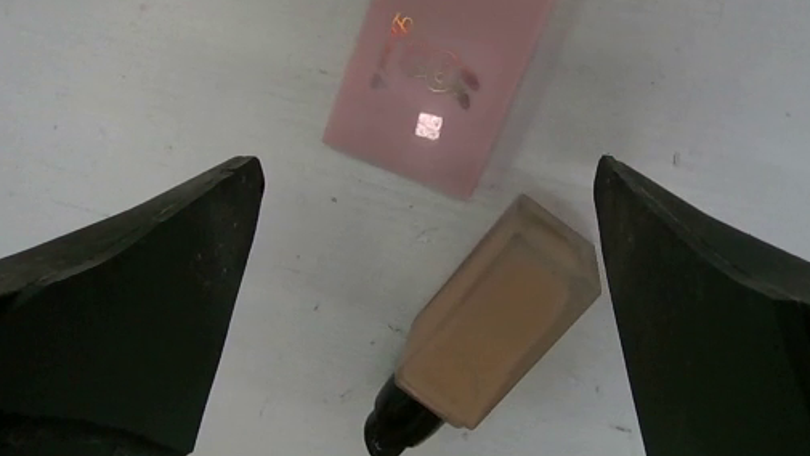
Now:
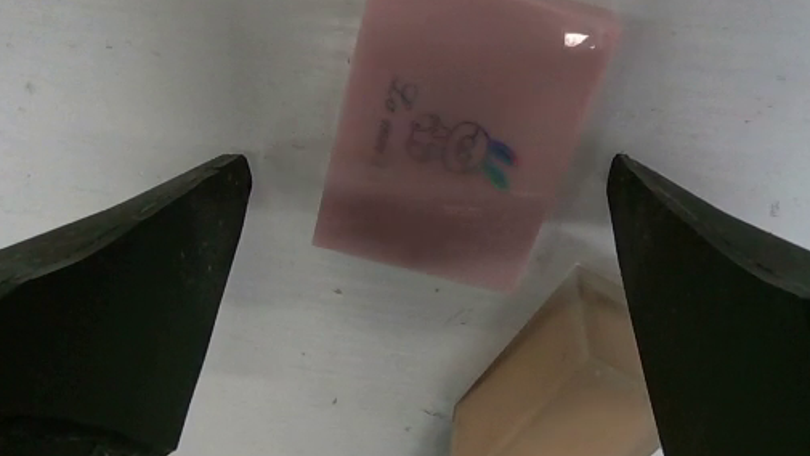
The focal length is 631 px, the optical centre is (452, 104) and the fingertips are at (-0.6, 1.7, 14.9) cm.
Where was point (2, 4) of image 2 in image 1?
out of view
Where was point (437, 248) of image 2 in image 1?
[413, 155]
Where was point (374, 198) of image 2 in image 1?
[372, 107]
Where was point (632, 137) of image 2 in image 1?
[568, 86]
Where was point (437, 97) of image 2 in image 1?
[426, 30]
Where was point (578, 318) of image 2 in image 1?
[515, 228]
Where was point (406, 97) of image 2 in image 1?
[405, 28]
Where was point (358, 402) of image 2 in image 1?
[335, 310]
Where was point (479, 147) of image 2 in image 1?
[453, 72]
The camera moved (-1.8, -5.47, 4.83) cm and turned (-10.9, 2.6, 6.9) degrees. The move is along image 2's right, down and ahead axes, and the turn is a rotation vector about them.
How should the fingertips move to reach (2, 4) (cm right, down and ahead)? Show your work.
Match in image 1: out of view, so can't triangulate
Depth by eye: about 14.2 cm
Right of the camera: about -10.3 cm
Down from the camera: about -2.3 cm
Offset = (right, down, depth) - fingertips = (-10.3, -2.3, 14.2) - (-0.6, 1.7, 14.9) = (-9.7, -4.0, -0.7) cm
If I closed now, would that point be between the fingertips? no
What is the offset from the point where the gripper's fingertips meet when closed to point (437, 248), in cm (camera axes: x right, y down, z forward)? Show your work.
Match in image 1: (413, 155)
Lens distortion: small
Corrected for the turn = (413, 155) rotated by (10.9, -2.6, -6.9) degrees = (383, 41)
Shift in y = 41 - 248 = -207 px
Pixels from centre = 41 - 104 = -63 px
Depth = (focal length * move down - pixels from centre * move ahead) / shift = (631 * (-5.47) - (-63) * 4.83) / (-207) = (-3451.57 - (-304.29)) / (-207) = -3147.28 / (-207) = 15.2 cm
Right of the camera = (x - centre x) * depth / focal length = (437 - 452) * 15.2 / 631 = -0.4 cm
Down from the camera = (y - centre y) * depth / focal length = (248 - 104) * 15.2 / 631 = 3.5 cm
Offset = (right, down, depth) - fingertips = (-0.4, 3.5, 15.2) - (-0.6, 1.7, 14.9) = (0.2, 1.8, 0.3) cm
If I closed now, would that point be between the fingertips? maybe
